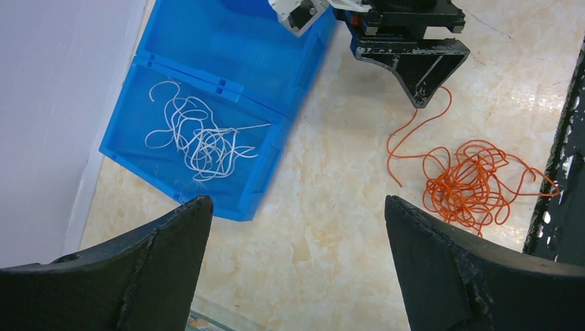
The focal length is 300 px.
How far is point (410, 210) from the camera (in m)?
0.123
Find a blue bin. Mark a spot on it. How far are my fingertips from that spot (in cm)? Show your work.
Where the fingertips would meet: at (297, 204), depth ≈ 14.9 cm
Blue bin: at (218, 46), depth ≈ 51.1 cm
Ahead = object depth - fingertip depth = 51.1 - 14.9 = 36.2 cm
Right of the fingertips ≈ -13.6 cm
Down from the fingertips ≈ -22.4 cm
Distance = sqrt(ahead^2 + right^2 + down^2) = sqrt(36.2^2 + (-13.6)^2 + (-22.4)^2) = 44.7 cm
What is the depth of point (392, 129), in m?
0.386
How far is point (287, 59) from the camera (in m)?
0.456
